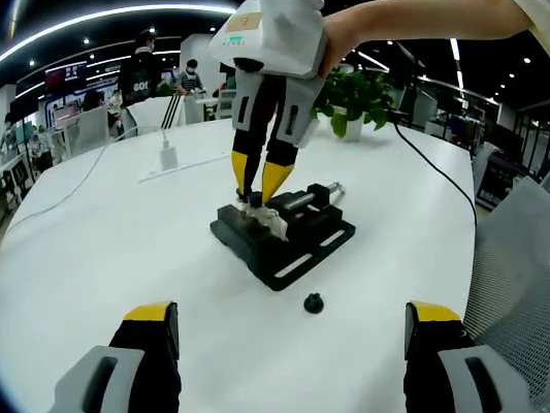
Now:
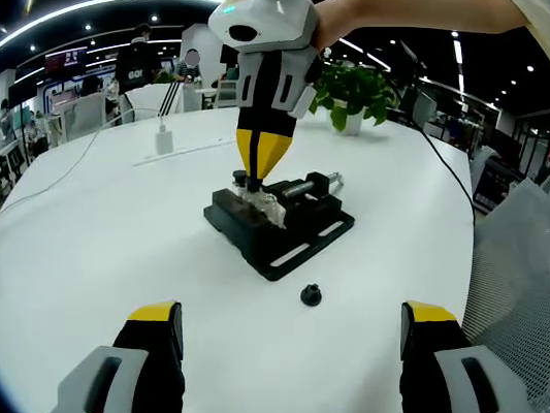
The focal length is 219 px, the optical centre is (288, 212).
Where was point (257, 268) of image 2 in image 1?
[262, 280]
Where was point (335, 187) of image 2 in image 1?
[336, 196]
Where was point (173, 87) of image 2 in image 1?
[174, 100]
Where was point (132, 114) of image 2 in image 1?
[135, 130]
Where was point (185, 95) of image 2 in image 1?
[186, 107]
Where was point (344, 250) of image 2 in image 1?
[345, 259]
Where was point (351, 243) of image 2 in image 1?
[353, 251]
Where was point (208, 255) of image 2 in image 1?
[215, 269]
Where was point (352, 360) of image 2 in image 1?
[354, 365]
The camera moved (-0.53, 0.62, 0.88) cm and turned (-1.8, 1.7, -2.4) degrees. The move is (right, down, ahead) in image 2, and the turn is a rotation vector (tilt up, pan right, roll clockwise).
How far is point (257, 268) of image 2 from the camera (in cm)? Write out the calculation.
Match in image 1: (262, 280)
Lens distortion: small
Without the rotation = (262, 280) rotated by (1.8, -1.7, 2.4) degrees = (253, 272)
Shift in x = 253 − 257 = -4 px, too small to triangulate
Depth by eye ≈ 19.9 cm
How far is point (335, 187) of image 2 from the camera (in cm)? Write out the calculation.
Match in image 1: (336, 196)
Lens distortion: small
Without the rotation = (336, 196) rotated by (1.8, -1.7, 2.4) degrees = (330, 191)
Shift in x = 330 − 335 = -5 px, too small to triangulate
Depth by eye ≈ 37.1 cm
